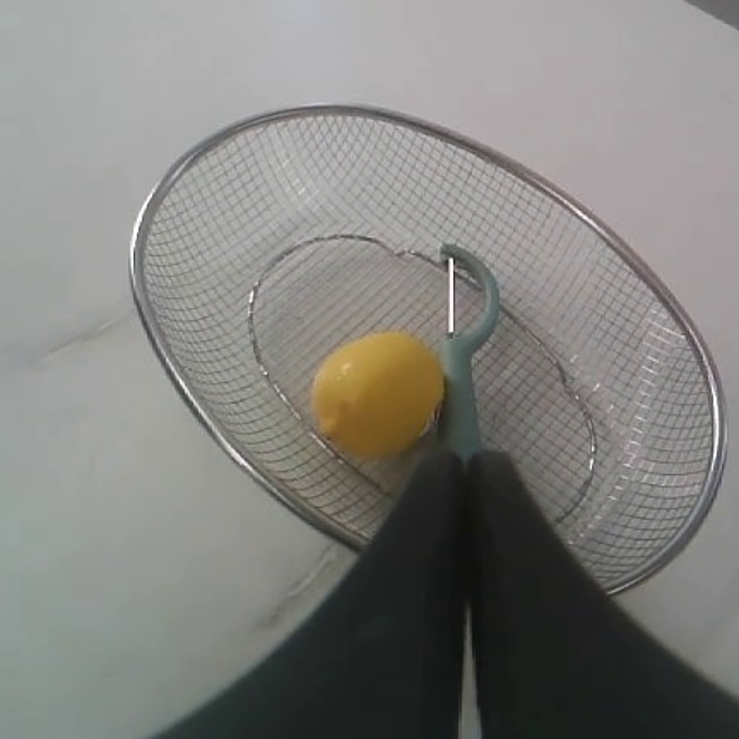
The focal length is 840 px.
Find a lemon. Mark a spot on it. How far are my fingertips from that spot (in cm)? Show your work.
Where the fingertips would meet: pixel (467, 528), depth ≈ 12.0 cm
Lemon: pixel (377, 392), depth ≈ 38.8 cm
Forward = object depth - fingertip depth = 38.8 - 12.0 = 26.8 cm
Right of the fingertips ≈ -3.8 cm
Down from the fingertips ≈ 1.3 cm
Distance = √(forward² + right² + down²) = √(26.8² + (-3.8)² + 1.3²) = 27.1 cm
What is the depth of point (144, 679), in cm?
36.2
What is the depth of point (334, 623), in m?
0.07
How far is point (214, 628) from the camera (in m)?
0.38
